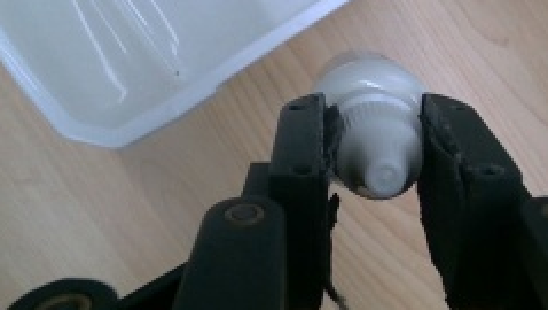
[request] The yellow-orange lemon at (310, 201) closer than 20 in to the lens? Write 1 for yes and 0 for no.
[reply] no yellow-orange lemon in view
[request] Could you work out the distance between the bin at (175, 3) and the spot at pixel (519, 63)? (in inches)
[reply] roughly 8.2 in
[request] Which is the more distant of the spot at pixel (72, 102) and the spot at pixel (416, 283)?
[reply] the spot at pixel (416, 283)
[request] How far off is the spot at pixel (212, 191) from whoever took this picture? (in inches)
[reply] roughly 12.3 in
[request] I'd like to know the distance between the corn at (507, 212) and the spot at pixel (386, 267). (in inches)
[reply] not in this picture
